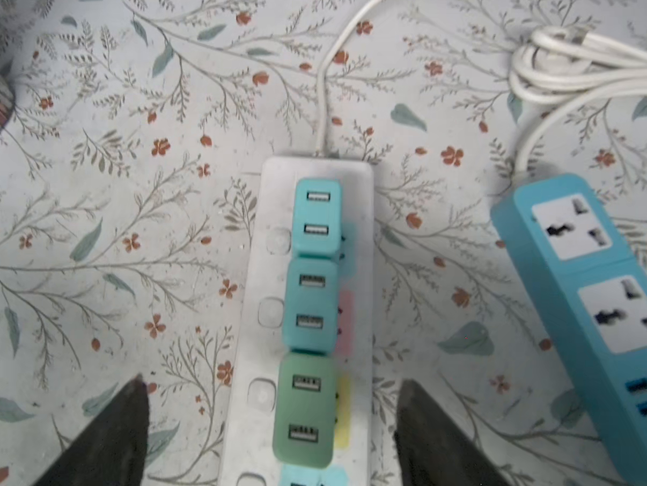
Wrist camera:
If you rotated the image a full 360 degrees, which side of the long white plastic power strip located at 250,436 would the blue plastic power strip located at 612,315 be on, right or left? right
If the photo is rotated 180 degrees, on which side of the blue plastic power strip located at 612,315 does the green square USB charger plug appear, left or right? right
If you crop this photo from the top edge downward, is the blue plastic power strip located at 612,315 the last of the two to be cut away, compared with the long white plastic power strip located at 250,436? no
